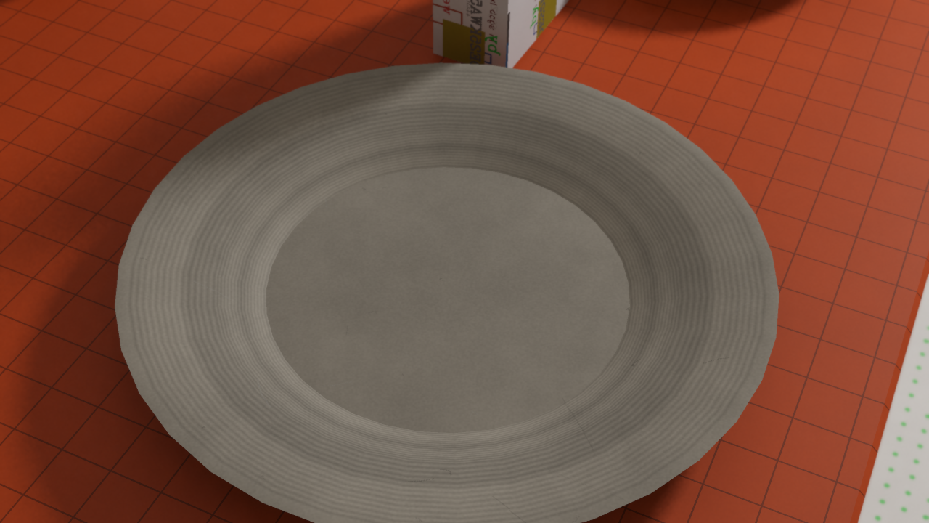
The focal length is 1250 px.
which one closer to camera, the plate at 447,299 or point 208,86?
the plate at 447,299

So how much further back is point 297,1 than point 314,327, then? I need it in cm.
~12.0 cm

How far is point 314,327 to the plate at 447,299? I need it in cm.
~3.9 cm

